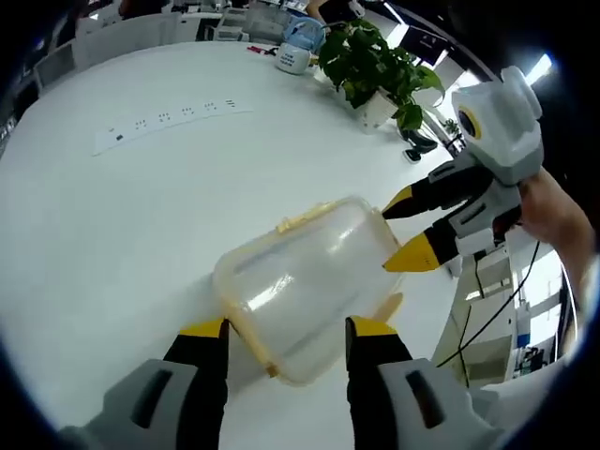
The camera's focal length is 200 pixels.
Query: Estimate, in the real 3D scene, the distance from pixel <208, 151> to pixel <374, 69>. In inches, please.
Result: 16 in
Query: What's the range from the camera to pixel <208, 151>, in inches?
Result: 9 in
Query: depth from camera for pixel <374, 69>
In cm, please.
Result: 32 cm
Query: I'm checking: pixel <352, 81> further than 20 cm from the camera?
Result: Yes
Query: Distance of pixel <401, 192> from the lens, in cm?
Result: 19 cm
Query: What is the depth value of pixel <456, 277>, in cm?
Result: 37 cm
